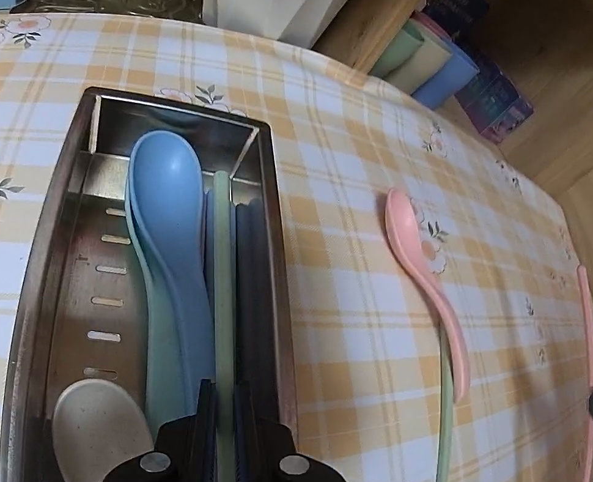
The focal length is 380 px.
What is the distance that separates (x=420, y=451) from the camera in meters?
0.185

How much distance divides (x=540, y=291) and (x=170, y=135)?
0.420 metres

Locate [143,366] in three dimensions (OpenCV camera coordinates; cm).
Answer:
(-6.2, 5.1, 13.9)

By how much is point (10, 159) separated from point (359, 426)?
23.3 cm

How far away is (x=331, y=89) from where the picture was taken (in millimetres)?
326

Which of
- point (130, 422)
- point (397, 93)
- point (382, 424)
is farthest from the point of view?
point (397, 93)

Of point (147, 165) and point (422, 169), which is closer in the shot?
point (147, 165)

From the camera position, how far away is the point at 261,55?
1.004ft

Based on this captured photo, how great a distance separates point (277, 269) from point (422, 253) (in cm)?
14.4

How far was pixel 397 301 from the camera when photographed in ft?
0.765

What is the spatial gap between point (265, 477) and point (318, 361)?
0.113 metres

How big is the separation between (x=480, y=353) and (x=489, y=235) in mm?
148

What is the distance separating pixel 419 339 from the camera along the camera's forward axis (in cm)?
22.7

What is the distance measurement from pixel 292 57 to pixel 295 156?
0.428 ft

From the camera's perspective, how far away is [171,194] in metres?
0.166

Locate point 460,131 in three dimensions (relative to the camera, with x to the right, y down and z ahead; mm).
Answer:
(231, -155, 473)

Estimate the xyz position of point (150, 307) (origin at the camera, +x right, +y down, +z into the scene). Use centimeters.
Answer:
(-5.6, 2.5, 13.6)

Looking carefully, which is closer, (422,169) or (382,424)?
(382,424)

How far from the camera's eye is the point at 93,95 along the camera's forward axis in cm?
15.1

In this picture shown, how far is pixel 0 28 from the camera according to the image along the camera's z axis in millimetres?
203

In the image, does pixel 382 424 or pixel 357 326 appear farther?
pixel 357 326

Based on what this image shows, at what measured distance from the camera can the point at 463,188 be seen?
379 millimetres

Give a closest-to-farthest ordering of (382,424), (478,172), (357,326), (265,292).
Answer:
(265,292), (382,424), (357,326), (478,172)
